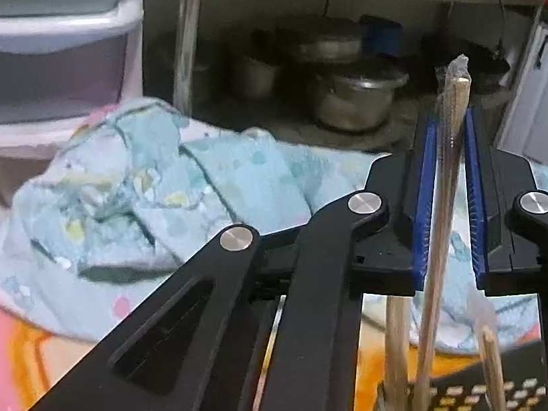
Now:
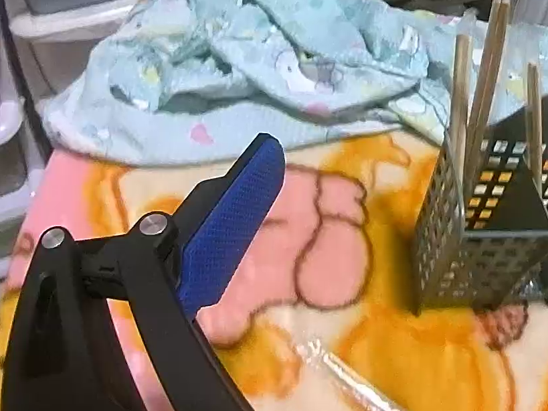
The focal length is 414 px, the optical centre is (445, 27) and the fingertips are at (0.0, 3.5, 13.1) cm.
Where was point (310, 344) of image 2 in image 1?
out of view
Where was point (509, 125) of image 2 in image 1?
[464, 372]
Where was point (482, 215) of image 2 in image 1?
out of view
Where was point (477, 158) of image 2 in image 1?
[426, 398]
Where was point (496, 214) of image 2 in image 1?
out of view
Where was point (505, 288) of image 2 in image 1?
out of view
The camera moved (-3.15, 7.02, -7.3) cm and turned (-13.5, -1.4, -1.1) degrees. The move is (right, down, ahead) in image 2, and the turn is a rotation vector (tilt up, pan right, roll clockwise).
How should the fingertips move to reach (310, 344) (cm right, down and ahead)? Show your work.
Match in image 1: out of view, so can't triangulate
Estimated depth ≈ 19.6 cm
Right of the camera ≈ -8.7 cm
Down from the camera ≈ 20.3 cm
From the fingertips = (right, down, depth) - fingertips = (-8.7, 20.3, 19.6) - (0.0, 3.5, 13.1) = (-8.7, 16.8, 6.5) cm
If I closed now, would that point be between the fingertips? no
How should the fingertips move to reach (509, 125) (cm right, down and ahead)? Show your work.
Match in image 1: (464, 372)
Lens distortion: too large to triangulate
Estimated depth ≈ 26.2 cm
Right of the camera ≈ 4.1 cm
Down from the camera ≈ 6.4 cm
From the fingertips = (right, down, depth) - fingertips = (4.1, 6.4, 26.2) - (0.0, 3.5, 13.1) = (4.1, 2.9, 13.1) cm
If I closed now, would that point be between the fingertips? no
